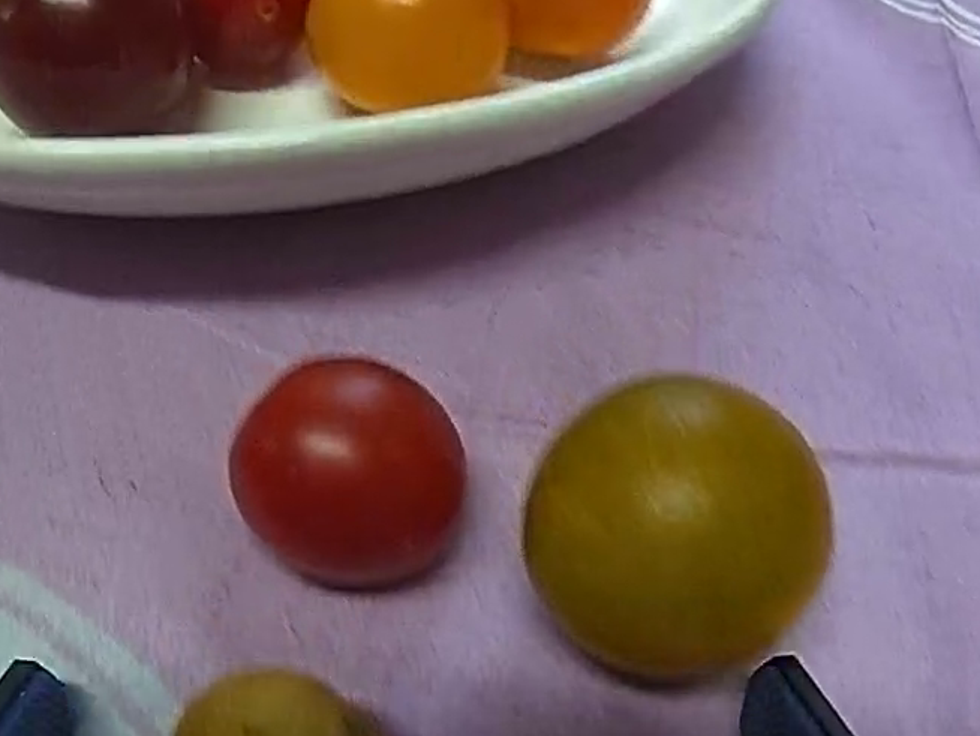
With pixel rows counted downward from the top edge, which has the smaller row number, the orange @ (406, 23) or the red cherry tomato @ (348, 469)?
Answer:
the orange
To move the white plate @ (224, 171) toward the frame edge it is already nearest, should the wrist yaw left or right?
Answer:
right
